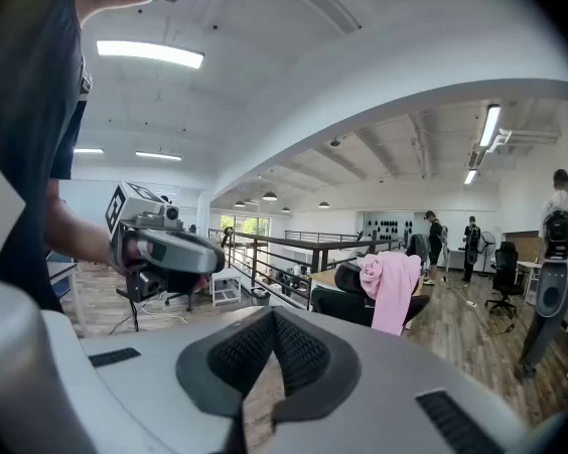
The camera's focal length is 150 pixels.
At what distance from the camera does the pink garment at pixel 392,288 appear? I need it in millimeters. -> Roughly 381 millimeters
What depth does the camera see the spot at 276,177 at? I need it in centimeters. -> Roughly 600.3 centimeters
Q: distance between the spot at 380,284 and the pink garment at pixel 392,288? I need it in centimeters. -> Roughly 4.0 centimeters
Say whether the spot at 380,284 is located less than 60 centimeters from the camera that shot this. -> Yep
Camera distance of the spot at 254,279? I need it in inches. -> Roughly 98.4 inches
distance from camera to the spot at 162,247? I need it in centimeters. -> Roughly 13.6 centimeters
